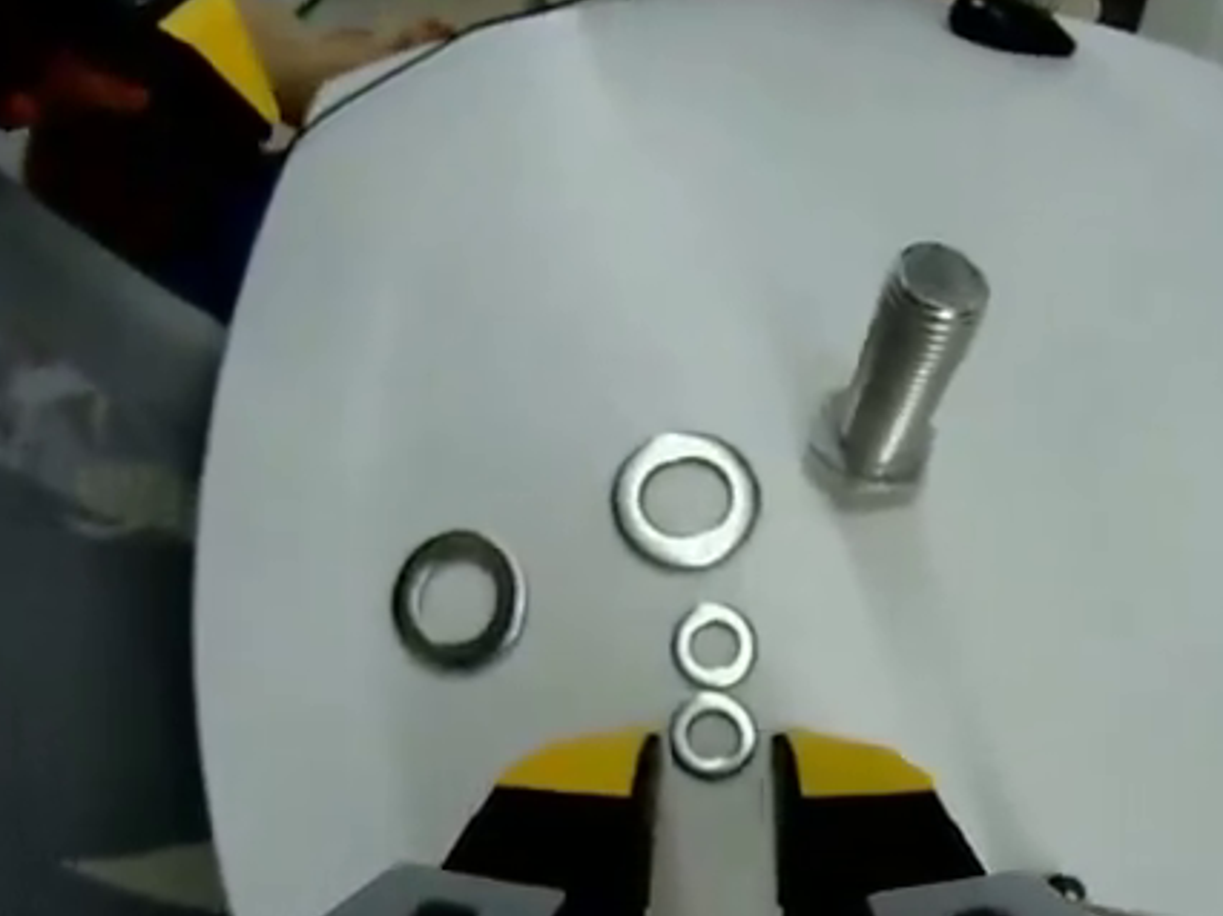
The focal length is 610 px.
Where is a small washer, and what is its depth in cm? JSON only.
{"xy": [719, 679], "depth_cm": 13.0}
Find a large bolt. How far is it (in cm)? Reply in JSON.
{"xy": [874, 435], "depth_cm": 13.0}
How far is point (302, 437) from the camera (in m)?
0.163
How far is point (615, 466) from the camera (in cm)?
15.6
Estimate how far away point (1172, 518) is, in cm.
14.4
